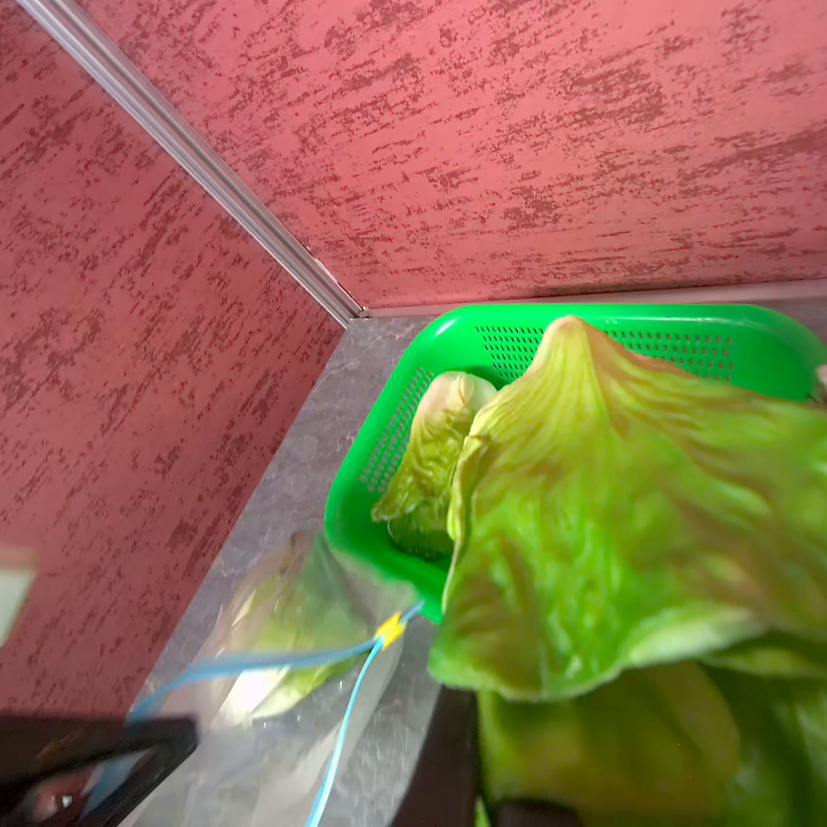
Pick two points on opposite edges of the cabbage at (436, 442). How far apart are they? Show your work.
Physical size ~ 17.0 cm
Endpoints: (406, 551), (456, 371)
Size in pixels = sqrt((456 - 406)**2 + (551 - 371)**2) = 187 px
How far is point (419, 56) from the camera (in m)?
0.403
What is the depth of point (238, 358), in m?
0.710
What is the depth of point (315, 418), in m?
0.707
